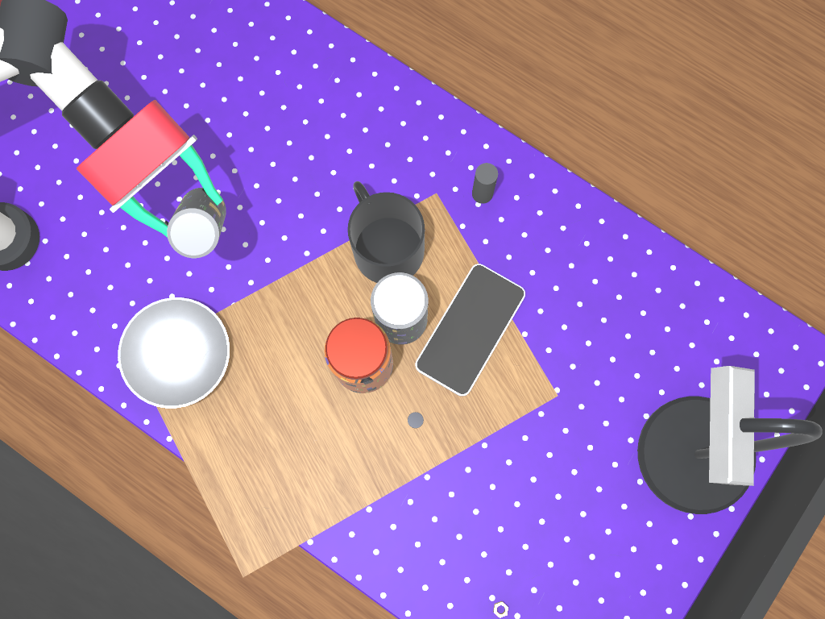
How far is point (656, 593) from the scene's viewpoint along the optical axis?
3.517 feet

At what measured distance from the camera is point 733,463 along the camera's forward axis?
68.0 cm

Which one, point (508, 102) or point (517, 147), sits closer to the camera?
point (517, 147)

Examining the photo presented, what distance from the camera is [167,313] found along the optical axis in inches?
44.50

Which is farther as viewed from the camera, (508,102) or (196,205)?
(508,102)

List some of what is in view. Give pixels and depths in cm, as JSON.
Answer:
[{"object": "bowl", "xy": [173, 352], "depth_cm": 112.9}, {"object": "jar", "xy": [359, 355], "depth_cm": 99.4}]

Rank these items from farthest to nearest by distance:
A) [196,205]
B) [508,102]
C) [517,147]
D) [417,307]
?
[508,102]
[517,147]
[417,307]
[196,205]

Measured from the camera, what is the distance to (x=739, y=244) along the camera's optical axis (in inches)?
81.65

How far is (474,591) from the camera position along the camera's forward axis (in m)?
1.074

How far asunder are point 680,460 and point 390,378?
36.8 centimetres

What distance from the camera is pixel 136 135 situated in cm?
92.6

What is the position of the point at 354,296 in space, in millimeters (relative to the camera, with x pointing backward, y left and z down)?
(-1146, 75, -17)

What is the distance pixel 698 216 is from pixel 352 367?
135.0 centimetres

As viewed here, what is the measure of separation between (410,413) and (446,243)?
0.224 m

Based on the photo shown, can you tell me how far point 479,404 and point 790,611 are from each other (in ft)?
3.938

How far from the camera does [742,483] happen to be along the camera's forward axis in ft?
2.238

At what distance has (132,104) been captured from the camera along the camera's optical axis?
1200mm

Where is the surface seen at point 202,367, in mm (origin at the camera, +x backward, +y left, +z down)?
(-1125, 264, 73)
